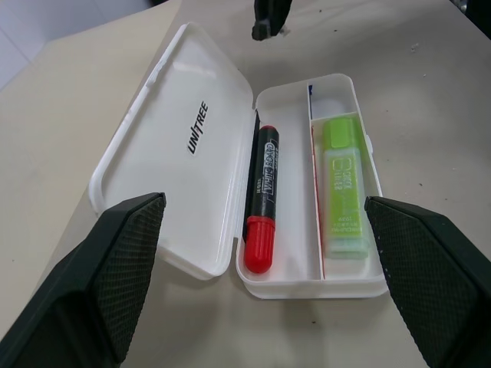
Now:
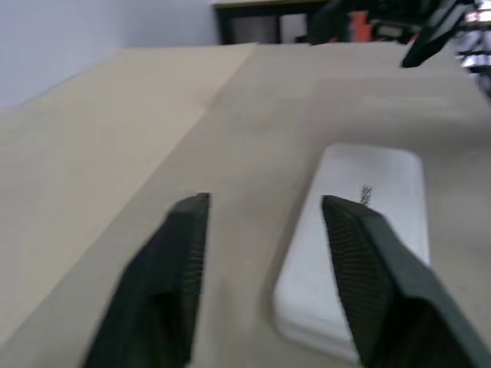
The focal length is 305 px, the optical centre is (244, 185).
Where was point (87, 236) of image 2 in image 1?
[45, 253]
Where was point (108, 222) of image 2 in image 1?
[64, 233]
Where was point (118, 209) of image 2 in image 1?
[71, 217]
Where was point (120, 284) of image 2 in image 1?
on the gripper
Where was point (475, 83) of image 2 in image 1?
out of view
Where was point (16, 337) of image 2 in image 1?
out of view
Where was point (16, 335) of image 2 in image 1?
out of view
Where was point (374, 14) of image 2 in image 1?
out of view
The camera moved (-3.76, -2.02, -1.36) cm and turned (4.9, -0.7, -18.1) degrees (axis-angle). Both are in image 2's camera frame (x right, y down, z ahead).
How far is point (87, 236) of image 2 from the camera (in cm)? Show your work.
In image 1: (45, 253)
Lens distortion: small
Without the rotation = (45, 253) rotated by (-4.9, 0.7, 18.1) degrees = (32, 214)
Parallax in x = 32 - 87 = -55 px
Pixels from centre = 32 - 244 = -212 px
Depth = (focal length * move right - pixels from centre * move ahead) / parallax = (305 * (-3.76) - (-212) * (-1.36)) / (-55) = (-1146.8 - 288.32) / (-55) = -1435.12 / (-55) = 26.1 cm
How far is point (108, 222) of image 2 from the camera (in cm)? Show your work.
In image 1: (64, 233)
Lens distortion: small
Without the rotation = (64, 233) rotated by (-4.9, 0.7, 18.1) degrees = (57, 201)
Parallax in x = 57 - 108 = -51 px
Pixels from centre = 57 - 244 = -187 px
Depth = (focal length * move right - pixels from centre * move ahead) / parallax = (305 * (-3.76) - (-187) * (-1.36)) / (-51) = (-1146.8 - 254.32) / (-51) = -1401.12 / (-51) = 27.5 cm
